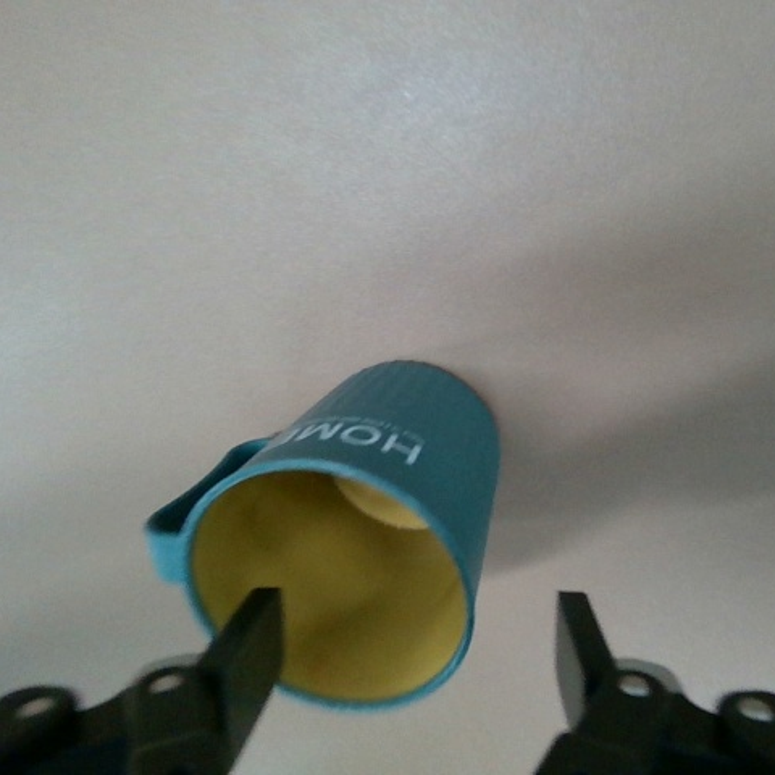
> Along the approach direction, how far must the gripper still advance to reach the cup?
The cup: 9.6 cm.
